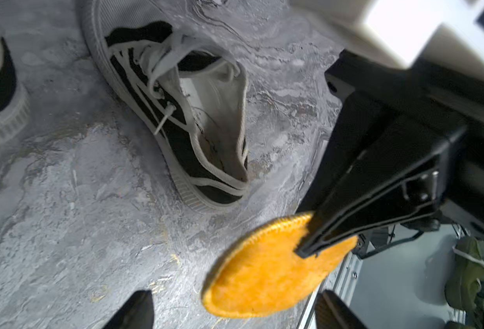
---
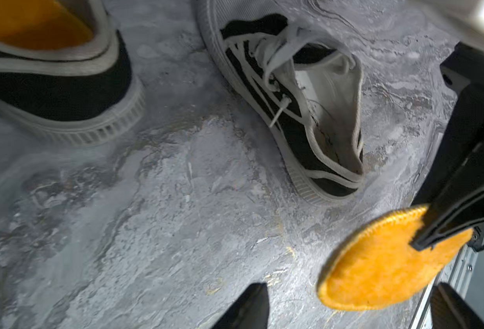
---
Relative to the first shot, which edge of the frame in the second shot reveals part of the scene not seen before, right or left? left
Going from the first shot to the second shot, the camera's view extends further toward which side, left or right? left
